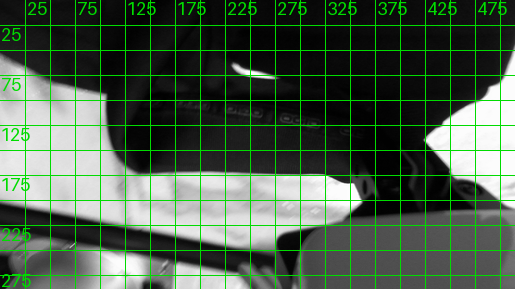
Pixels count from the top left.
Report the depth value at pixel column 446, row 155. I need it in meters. ~0.208 metres
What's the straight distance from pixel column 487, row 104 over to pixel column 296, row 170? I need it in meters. ~0.120 metres
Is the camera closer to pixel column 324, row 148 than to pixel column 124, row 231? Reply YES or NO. YES
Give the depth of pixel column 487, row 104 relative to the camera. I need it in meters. ~0.185 metres
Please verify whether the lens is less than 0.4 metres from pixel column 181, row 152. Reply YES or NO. YES
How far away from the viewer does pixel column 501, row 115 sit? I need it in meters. ~0.189 metres
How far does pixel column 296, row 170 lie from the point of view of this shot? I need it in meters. ~0.171 metres
